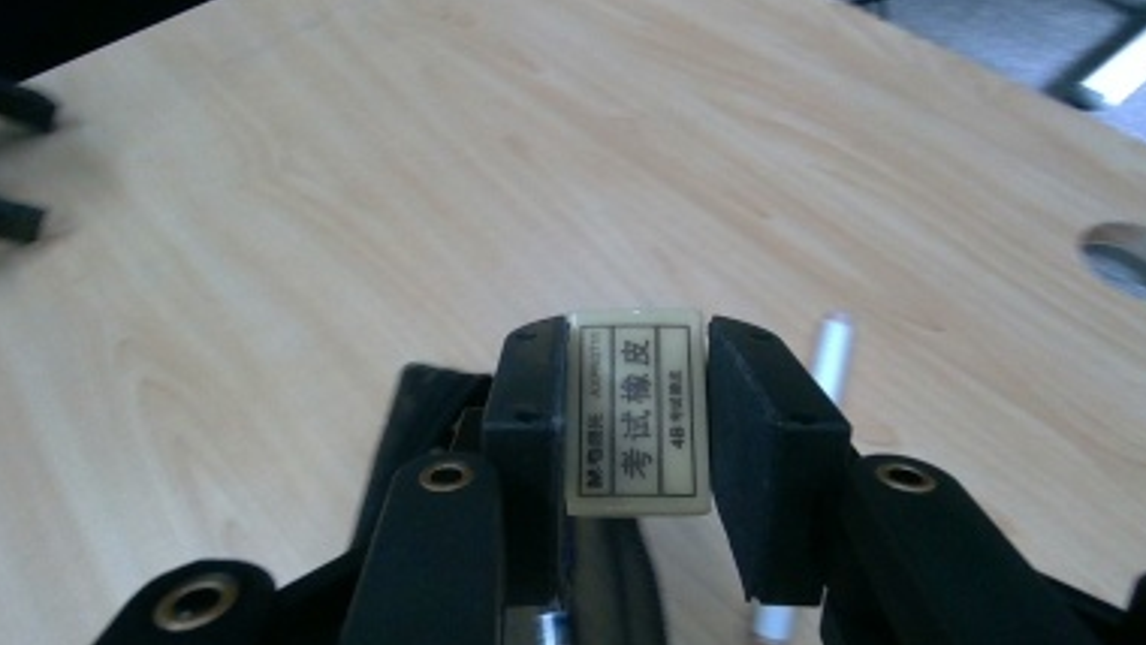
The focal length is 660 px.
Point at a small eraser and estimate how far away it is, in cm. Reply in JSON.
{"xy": [637, 474], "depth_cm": 9.5}
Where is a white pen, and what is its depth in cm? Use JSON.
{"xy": [833, 351], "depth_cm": 28.1}
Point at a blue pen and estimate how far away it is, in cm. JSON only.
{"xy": [553, 622], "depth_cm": 22.4}
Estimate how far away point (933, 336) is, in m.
0.296
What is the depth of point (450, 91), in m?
0.404
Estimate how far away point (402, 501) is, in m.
0.066
